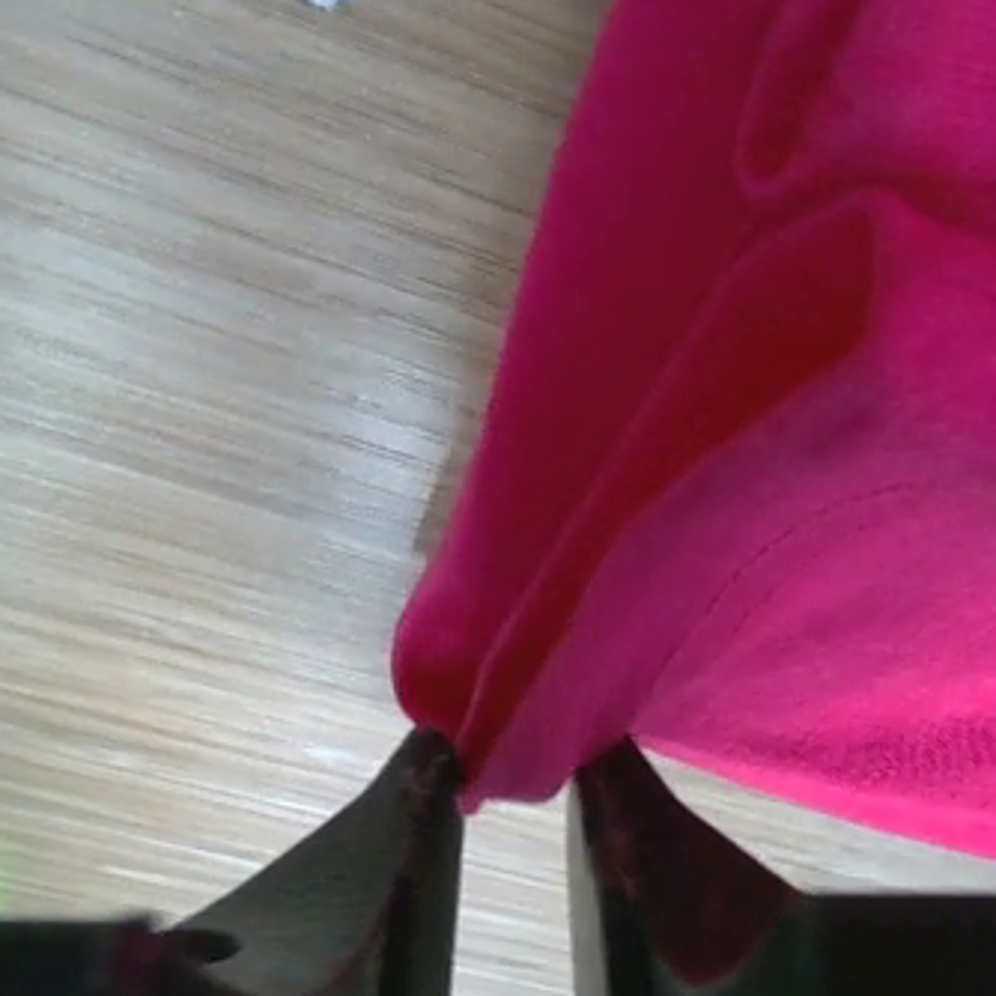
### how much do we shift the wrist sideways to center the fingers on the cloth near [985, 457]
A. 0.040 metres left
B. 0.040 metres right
B

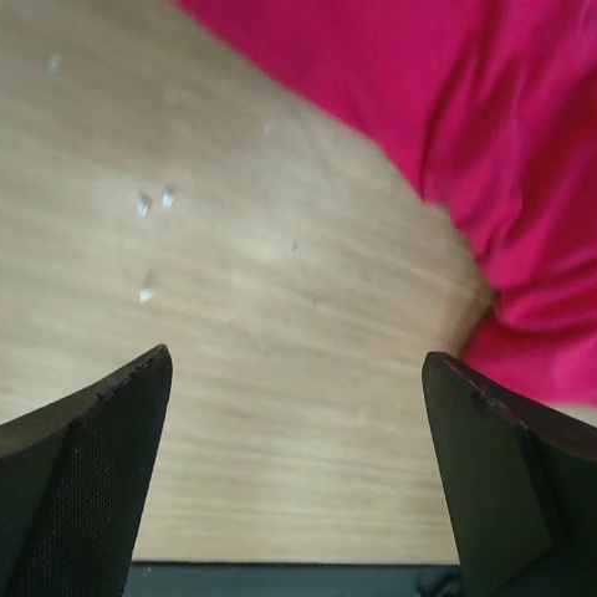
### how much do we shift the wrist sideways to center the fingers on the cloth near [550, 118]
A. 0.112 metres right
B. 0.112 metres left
A

